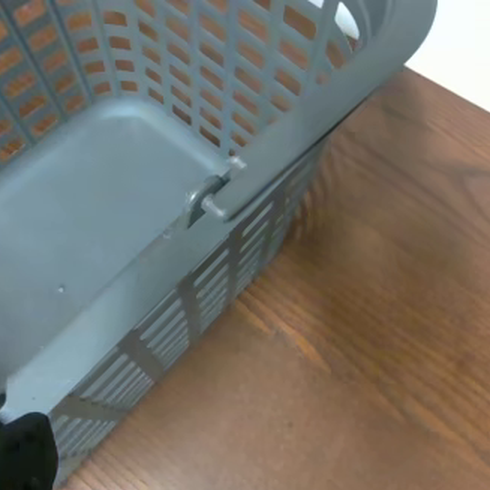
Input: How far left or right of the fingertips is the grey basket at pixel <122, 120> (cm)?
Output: left: 16.0 cm
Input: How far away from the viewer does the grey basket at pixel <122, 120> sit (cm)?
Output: 47.0 cm
